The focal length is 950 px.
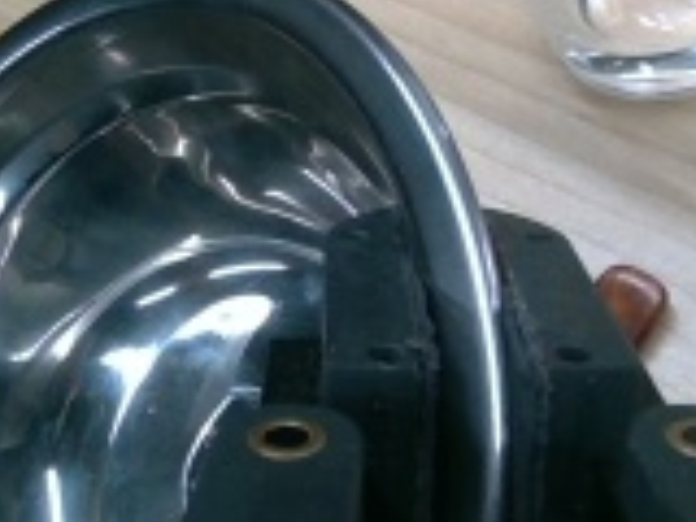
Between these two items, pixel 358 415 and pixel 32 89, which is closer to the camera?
pixel 358 415

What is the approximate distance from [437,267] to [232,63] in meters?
0.078

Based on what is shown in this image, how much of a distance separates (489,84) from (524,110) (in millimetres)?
14

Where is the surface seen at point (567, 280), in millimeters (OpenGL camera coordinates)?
(22, -2, -95)

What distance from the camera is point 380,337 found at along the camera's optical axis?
82mm

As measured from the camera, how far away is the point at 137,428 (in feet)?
0.568

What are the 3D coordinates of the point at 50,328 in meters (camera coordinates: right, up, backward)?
(-0.057, -0.013, -0.182)

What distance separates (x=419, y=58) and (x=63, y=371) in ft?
0.428

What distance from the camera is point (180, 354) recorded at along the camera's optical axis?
6.90 inches

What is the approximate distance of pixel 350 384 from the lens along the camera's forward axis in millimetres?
77

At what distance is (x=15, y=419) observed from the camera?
0.589ft

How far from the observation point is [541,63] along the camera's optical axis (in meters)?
0.238

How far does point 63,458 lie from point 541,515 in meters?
0.120

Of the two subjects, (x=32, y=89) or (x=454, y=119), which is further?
(x=454, y=119)

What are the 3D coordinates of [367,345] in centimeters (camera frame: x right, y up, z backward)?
(0.2, -0.7, -8.0)

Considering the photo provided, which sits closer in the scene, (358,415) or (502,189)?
(358,415)

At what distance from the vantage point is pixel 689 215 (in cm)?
20.3

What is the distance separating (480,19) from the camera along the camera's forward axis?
0.253 meters

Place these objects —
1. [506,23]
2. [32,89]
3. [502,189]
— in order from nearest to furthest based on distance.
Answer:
[32,89] < [502,189] < [506,23]

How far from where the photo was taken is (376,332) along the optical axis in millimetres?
82

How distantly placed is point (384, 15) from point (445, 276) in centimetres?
19.6

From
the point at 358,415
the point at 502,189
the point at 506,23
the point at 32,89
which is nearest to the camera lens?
the point at 358,415

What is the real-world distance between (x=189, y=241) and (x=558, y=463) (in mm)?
113
